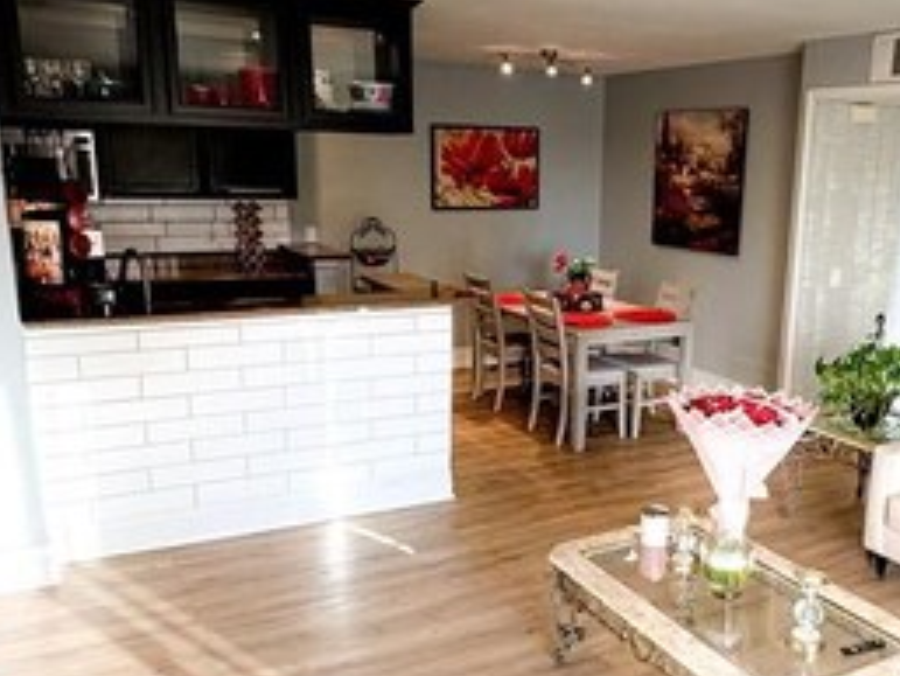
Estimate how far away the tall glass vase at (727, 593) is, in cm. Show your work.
Opposite edges: (734, 532), (719, 645)
Physical size ≈ 34.0 cm
Size in pixels = √((734 - 719)² + (645 - 532)²) = 114 px
Focal length ≈ 860 px
Depth = focal length · physical size / size in pixels = 860 · 34.0 / 114 = 256.5 cm
